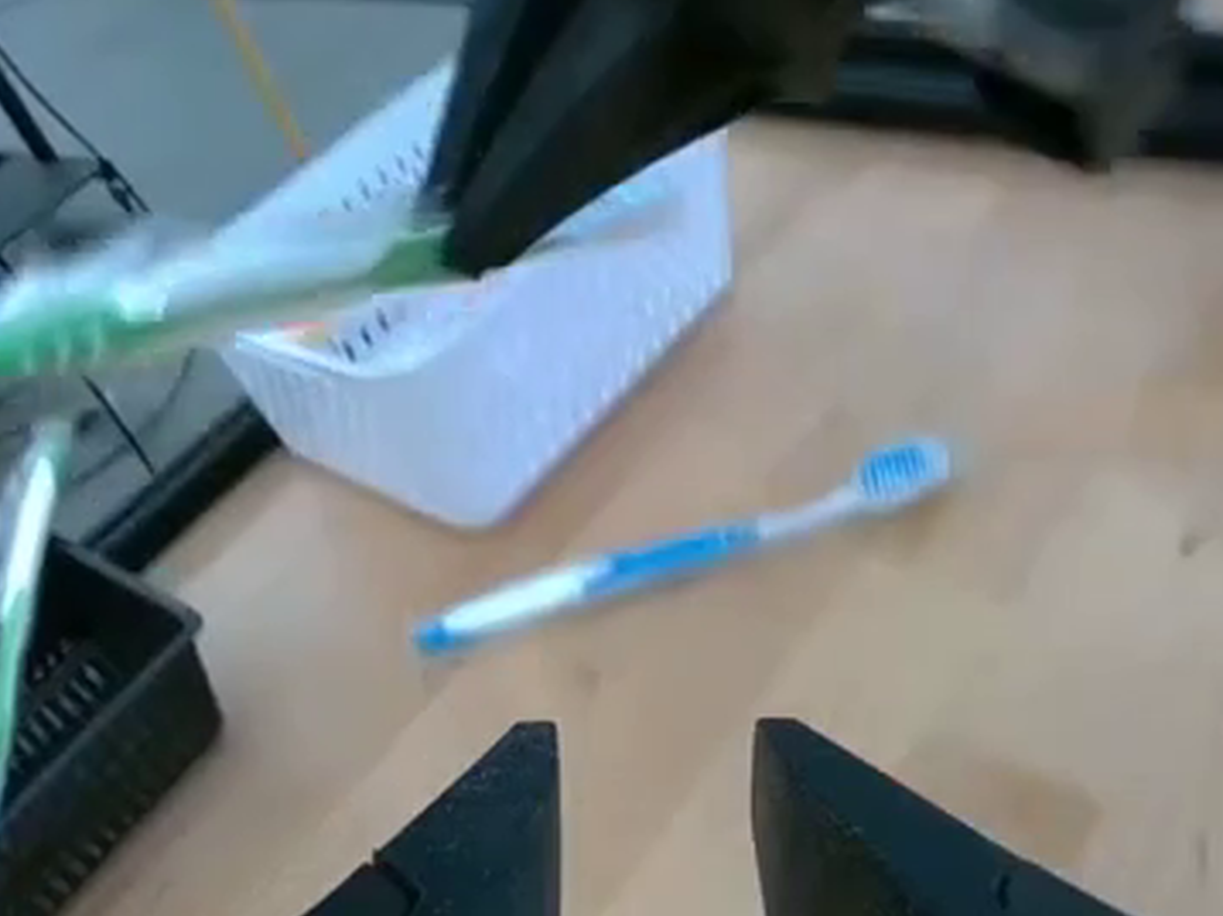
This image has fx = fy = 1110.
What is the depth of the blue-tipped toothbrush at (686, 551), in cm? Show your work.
Actual span ≈ 19.1 cm
Edge pixels: (417, 649), (950, 457)
Span in pixels = √((950 - 417)² + (649 - 457)²) = 567 px
Distance from the camera = focal length · actual span / span in pixels = 1110 · 19.1 / 567 = 37.4 cm
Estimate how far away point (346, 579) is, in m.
0.42
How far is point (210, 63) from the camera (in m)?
3.35
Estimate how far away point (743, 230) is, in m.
0.50
